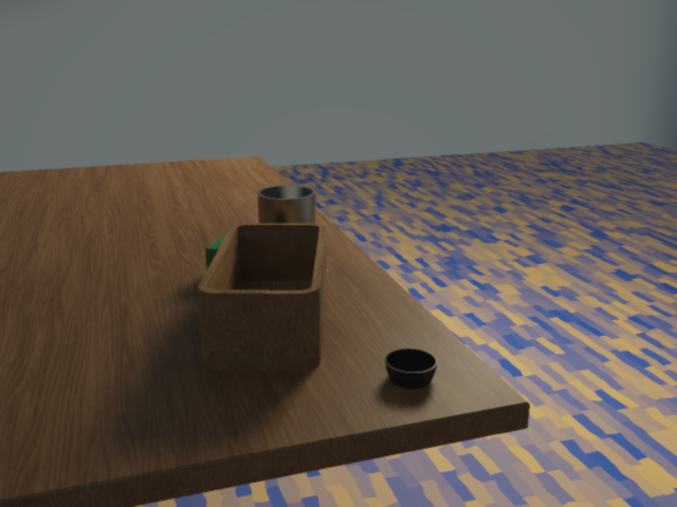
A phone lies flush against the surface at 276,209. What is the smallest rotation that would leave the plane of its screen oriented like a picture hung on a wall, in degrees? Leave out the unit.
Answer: 0
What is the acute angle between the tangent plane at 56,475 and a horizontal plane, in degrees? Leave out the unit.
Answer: 0
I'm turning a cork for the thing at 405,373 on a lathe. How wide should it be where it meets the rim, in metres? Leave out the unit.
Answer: 0.049
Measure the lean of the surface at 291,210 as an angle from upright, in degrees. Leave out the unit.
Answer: 0
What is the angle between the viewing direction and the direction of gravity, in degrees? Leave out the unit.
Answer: 71
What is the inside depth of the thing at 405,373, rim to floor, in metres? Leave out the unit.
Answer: 0.018
